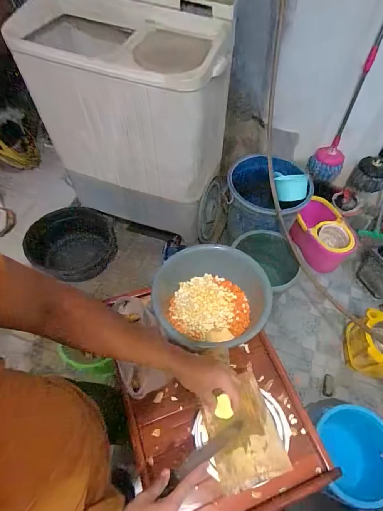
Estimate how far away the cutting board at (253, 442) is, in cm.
56.7
